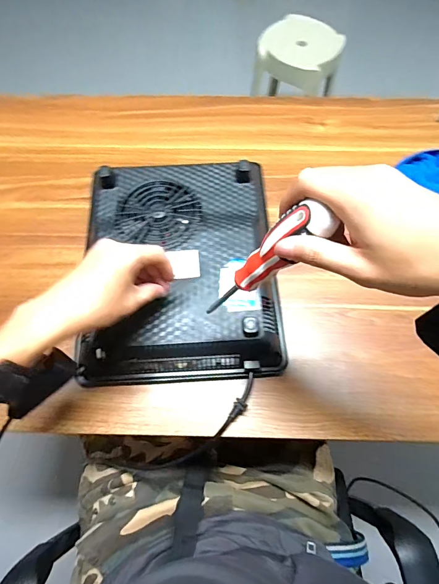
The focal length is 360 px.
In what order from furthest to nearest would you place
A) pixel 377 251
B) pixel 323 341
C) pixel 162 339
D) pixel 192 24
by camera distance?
pixel 192 24 > pixel 323 341 > pixel 162 339 > pixel 377 251

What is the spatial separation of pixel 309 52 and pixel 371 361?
3.825 ft

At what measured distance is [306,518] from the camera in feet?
1.748

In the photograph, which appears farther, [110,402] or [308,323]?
[308,323]

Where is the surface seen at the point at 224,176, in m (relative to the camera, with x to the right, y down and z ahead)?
(0.008, -0.178, 0.555)

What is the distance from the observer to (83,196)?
0.600m

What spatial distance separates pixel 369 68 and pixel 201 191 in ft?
6.428

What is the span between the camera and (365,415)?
45.1 cm

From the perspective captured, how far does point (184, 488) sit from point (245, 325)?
0.302 m

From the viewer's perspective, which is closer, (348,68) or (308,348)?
(308,348)

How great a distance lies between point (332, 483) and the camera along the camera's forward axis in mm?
611

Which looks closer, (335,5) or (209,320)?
(209,320)

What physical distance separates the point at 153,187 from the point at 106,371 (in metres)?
0.269

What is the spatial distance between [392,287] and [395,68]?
2.187 meters

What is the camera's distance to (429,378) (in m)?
0.458

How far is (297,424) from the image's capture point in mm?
440

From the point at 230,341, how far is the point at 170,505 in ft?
0.951

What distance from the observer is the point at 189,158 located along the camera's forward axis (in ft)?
2.084

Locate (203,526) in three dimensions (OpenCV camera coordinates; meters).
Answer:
(-0.023, 0.327, 0.502)

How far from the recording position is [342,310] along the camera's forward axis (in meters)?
0.497

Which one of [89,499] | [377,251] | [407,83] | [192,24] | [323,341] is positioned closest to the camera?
[377,251]

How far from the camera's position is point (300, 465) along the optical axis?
565mm

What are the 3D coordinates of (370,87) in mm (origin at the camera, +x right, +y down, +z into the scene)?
(833, -1126, 1991)
